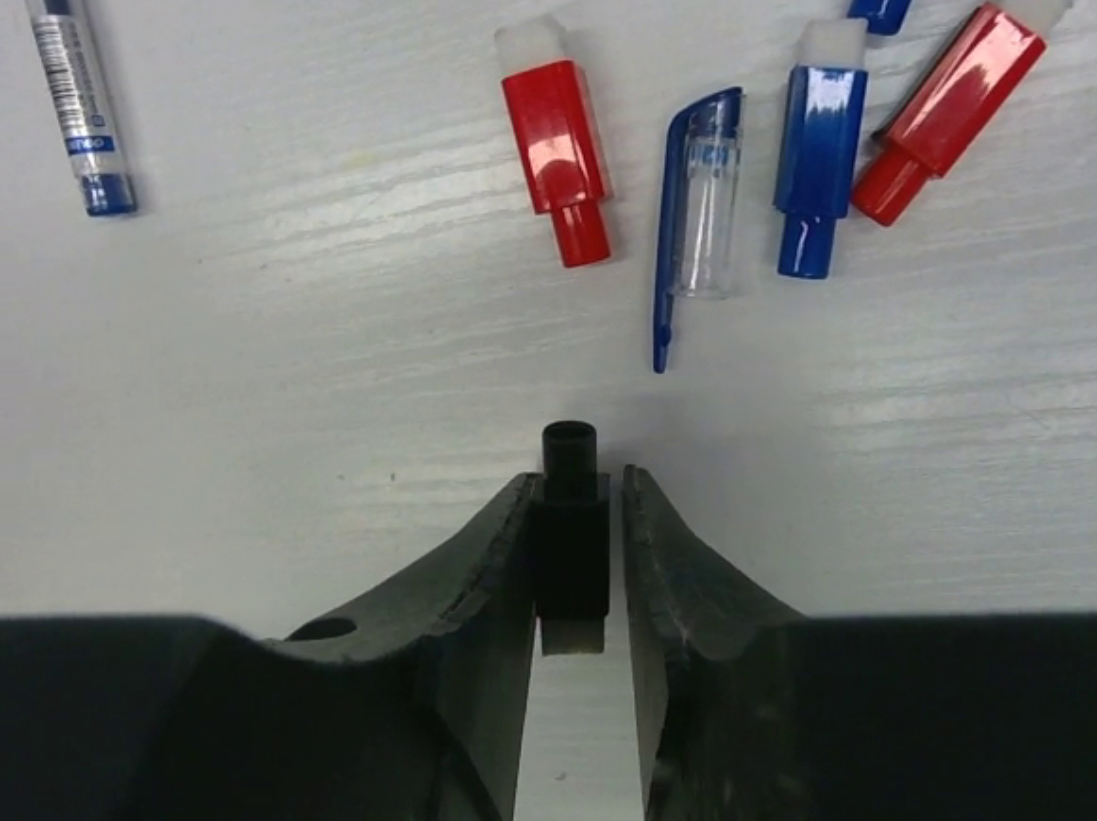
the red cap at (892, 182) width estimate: 1.1cm.
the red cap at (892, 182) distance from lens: 12.0cm.
